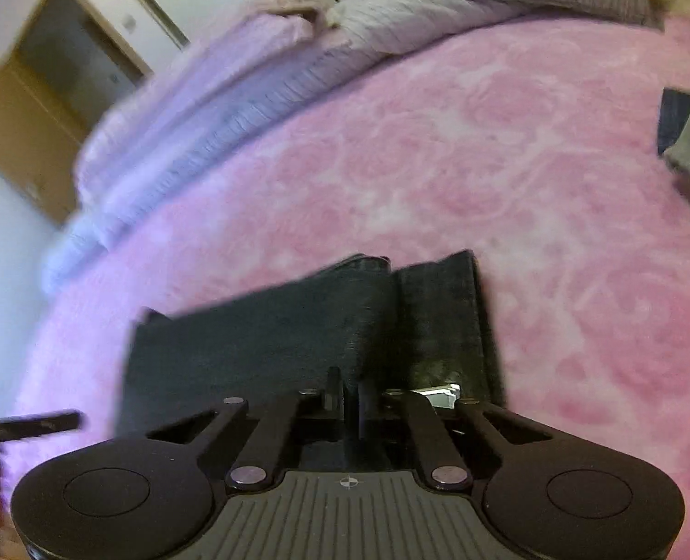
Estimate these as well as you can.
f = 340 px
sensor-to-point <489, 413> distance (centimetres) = 8.0
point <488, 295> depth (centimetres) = 20.0
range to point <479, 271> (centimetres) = 21.3
